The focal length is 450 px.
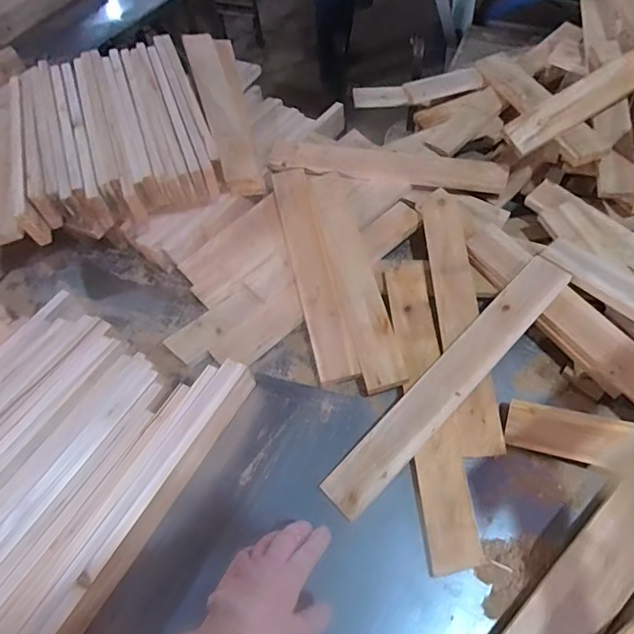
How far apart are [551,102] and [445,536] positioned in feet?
2.627

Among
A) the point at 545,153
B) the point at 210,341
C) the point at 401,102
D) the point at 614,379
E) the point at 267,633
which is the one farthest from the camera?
the point at 401,102

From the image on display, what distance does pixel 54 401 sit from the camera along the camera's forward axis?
2.450 ft

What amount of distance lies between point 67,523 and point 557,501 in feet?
2.192

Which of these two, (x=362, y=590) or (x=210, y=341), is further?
(x=210, y=341)

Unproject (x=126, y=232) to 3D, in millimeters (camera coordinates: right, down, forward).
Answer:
(-371, -168, 952)

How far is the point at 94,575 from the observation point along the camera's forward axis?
1.923 feet

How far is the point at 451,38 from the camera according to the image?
2.115m

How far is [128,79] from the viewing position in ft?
3.433

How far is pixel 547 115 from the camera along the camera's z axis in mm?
828

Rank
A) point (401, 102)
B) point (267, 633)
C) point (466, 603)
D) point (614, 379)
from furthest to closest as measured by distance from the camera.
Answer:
1. point (401, 102)
2. point (614, 379)
3. point (466, 603)
4. point (267, 633)

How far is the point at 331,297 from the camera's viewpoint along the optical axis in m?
0.798

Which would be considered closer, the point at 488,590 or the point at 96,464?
the point at 488,590

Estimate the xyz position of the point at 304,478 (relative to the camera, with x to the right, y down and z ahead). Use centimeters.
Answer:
(-1.4, 24.3, 68.7)

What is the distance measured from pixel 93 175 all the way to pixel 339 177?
46.2 cm

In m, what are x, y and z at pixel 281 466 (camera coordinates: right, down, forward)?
(-0.049, 0.228, 0.701)

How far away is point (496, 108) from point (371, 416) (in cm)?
78.3

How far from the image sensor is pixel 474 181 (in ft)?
2.954

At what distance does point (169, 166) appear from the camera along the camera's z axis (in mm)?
873

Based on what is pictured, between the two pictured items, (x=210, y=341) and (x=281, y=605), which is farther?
(x=210, y=341)

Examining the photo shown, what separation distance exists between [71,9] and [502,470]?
2110mm

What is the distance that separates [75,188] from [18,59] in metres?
0.962

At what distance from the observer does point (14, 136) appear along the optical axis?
0.964 m
